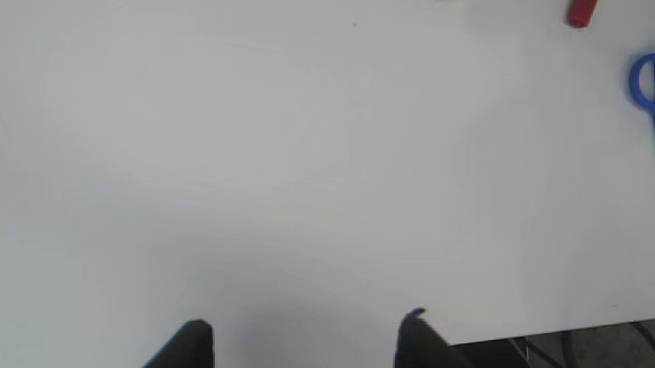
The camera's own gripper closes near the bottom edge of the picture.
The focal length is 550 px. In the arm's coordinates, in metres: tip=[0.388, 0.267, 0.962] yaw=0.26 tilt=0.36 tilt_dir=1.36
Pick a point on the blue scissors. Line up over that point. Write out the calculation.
Blue scissors: pixel (636, 90)
Spot straight below the gripper: (241, 252)
Offset right in the picture: about 0.247 m
Offset up in the picture: about 0.101 m
Picture right, in the arm's axes = (cos(yaw), sin(yaw)) = (cos(0.26), sin(0.26)) = (0.966, 0.257)
Picture up, in the arm's axes = (-sin(yaw), cos(yaw)) = (-0.257, 0.966)
Move = offset right * picture right + offset up * picture up = 0.247 * (0.966, 0.257) + 0.101 * (-0.257, 0.966) = (0.213, 0.161) m
New position = tip + move = (0.388, 0.267) + (0.213, 0.161) = (0.601, 0.428) m
Length of the move = sqrt(0.213^2 + 0.161^2) = 0.267 m
Lined up before moving (within 0.02 m)? 0.267 >= 0.02, so no
